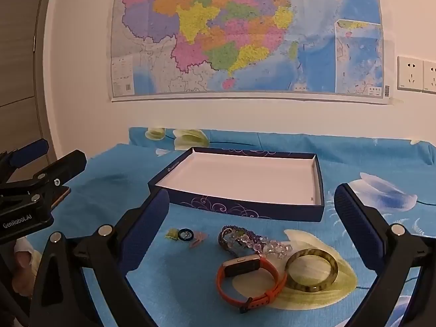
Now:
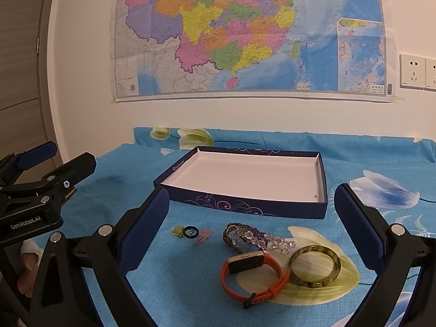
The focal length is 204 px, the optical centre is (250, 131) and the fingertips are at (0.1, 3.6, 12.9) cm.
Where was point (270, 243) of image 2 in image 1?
[266, 246]
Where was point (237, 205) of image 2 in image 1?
[233, 208]
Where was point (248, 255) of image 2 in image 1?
[244, 259]
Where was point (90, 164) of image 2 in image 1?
[81, 161]
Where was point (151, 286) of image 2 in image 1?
[146, 290]
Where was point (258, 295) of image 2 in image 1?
[255, 299]
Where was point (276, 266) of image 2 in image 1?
[273, 270]
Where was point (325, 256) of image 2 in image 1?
[322, 260]
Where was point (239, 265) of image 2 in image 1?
[235, 269]
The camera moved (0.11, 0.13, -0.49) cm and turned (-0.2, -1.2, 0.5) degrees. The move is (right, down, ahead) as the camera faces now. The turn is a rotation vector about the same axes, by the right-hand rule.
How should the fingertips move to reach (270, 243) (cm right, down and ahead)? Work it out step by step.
Match in image 1: (266, 246)
Lens distortion: too large to triangulate
Depth: about 23.7 cm
Right of the camera: about 2.6 cm
Down from the camera: about 14.6 cm
From the fingertips = (right, down, depth) - fingertips = (2.6, 14.6, 23.7) - (0.1, 3.6, 12.9) = (2.5, 11.0, 10.8) cm
Between the fingers? no
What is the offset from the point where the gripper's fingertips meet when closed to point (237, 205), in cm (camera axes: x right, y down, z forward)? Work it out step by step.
Match in image 1: (233, 208)
Lens distortion: small
Without the rotation = (233, 208) rotated by (0.2, 1.2, -0.5) degrees = (238, 207)
Shift in y = 207 - 205 = 2 px, too small to triangulate
Depth: about 29.7 cm
Right of the camera: about -2.0 cm
Down from the camera: about 11.4 cm
From the fingertips = (right, down, depth) - fingertips = (-2.0, 11.4, 29.7) - (0.1, 3.6, 12.9) = (-2.1, 7.8, 16.8) cm
Between the fingers? no
